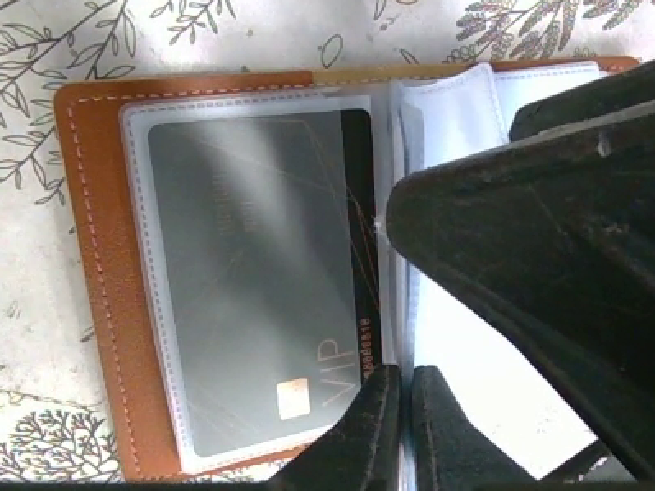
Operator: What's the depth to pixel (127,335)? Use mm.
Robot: 184 millimetres
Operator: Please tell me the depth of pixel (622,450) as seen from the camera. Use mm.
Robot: 91 millimetres
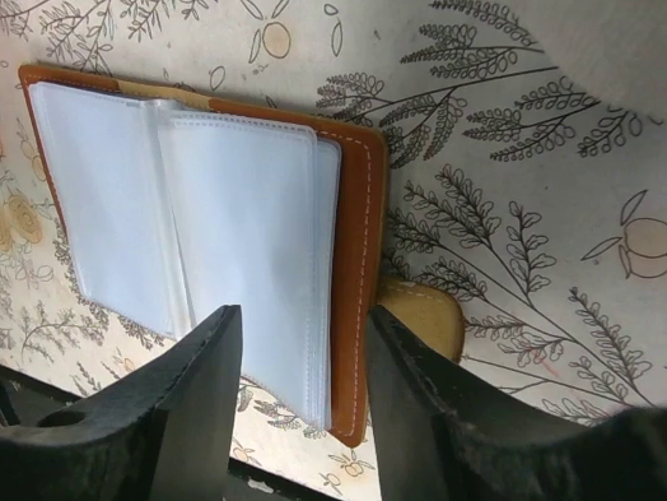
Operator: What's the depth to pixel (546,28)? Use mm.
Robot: 84 millimetres
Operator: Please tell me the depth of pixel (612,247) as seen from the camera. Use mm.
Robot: 120 millimetres
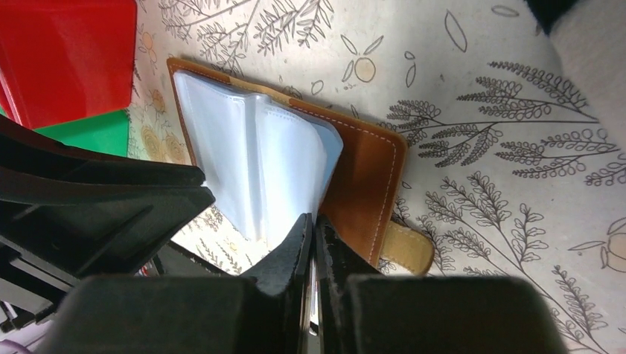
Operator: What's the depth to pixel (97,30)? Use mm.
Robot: 208 millimetres
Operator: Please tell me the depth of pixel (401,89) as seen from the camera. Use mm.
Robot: 117 millimetres
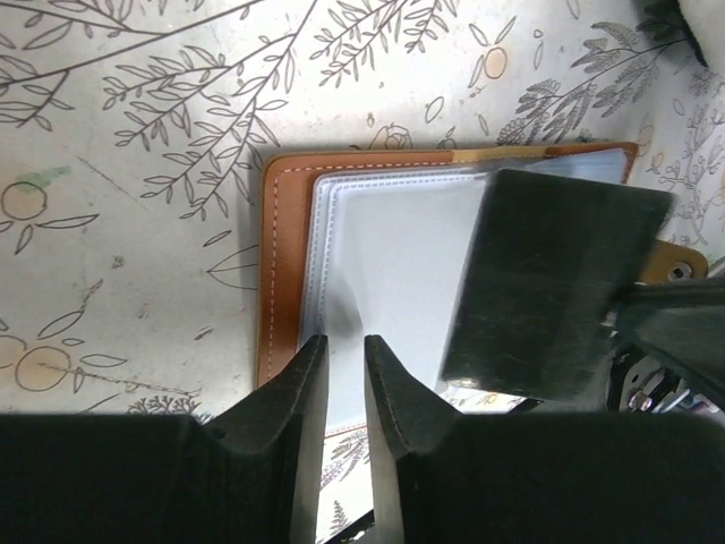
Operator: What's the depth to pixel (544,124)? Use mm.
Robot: 173 millimetres
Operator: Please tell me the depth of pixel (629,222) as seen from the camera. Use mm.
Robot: 151 millimetres
